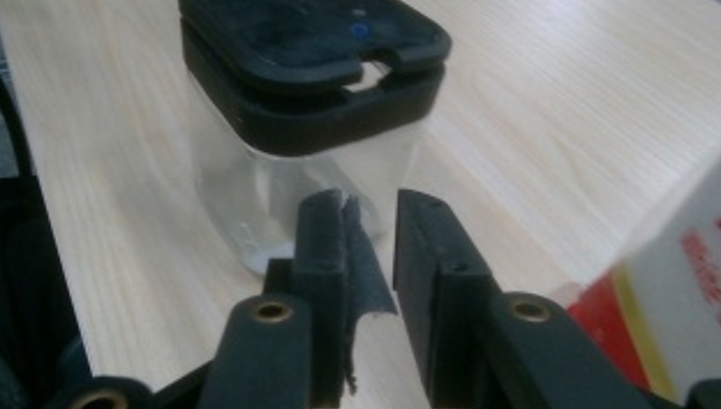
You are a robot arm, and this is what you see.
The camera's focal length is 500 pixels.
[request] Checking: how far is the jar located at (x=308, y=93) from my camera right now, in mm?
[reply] 135 mm
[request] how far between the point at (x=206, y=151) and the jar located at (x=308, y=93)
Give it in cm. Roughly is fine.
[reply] 6 cm
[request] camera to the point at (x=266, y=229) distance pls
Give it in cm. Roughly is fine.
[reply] 17 cm
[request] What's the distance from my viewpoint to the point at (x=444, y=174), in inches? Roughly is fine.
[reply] 10 in
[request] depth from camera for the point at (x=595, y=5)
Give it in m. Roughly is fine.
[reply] 0.43 m
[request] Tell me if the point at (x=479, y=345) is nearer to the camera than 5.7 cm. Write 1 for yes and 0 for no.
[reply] 0
